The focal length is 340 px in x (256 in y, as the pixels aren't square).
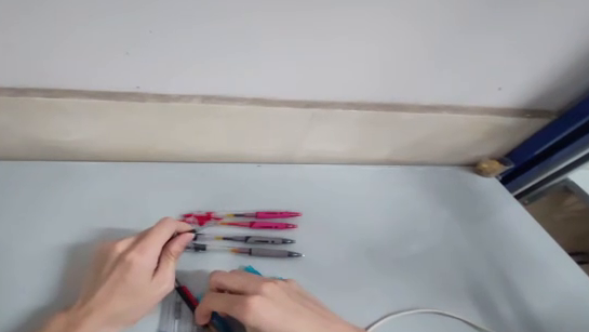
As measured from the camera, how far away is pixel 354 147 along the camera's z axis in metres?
0.507

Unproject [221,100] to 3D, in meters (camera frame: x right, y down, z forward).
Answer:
(-0.090, -0.106, 0.412)

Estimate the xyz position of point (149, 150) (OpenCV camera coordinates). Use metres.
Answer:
(-0.202, -0.029, 0.447)

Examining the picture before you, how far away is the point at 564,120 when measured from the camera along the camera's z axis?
0.524m

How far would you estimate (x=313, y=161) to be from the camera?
52.0 cm

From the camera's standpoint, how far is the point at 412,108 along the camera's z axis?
483 mm

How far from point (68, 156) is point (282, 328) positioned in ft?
1.330

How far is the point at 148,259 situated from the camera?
25.4 cm

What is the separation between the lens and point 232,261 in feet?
1.199

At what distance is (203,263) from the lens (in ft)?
1.169

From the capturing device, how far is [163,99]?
1.288 feet

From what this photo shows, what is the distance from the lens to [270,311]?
25.5cm

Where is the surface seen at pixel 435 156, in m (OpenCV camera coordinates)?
(0.198, -0.018, 0.558)
